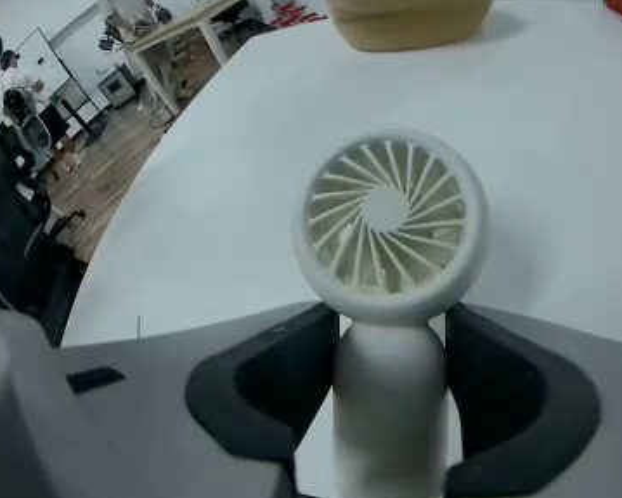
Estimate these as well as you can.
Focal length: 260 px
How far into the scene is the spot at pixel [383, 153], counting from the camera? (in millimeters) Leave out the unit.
87
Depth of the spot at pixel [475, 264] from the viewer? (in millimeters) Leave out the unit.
72
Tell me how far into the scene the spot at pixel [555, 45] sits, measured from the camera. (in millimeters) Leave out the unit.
159
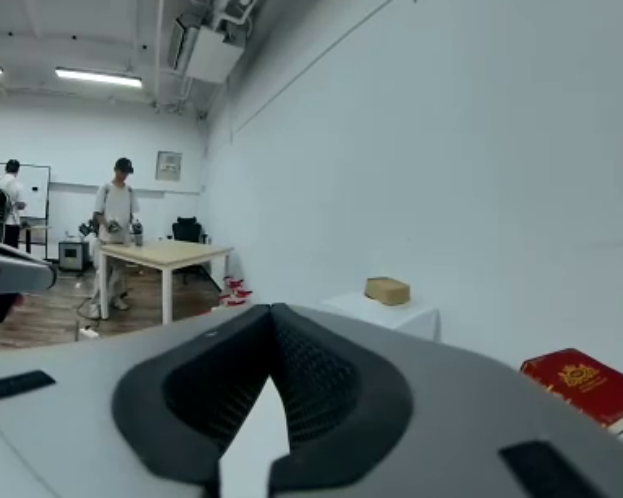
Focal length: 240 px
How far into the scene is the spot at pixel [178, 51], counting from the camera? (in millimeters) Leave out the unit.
1844
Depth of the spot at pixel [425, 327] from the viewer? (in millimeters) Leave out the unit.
815
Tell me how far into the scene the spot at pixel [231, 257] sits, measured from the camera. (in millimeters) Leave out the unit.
2671
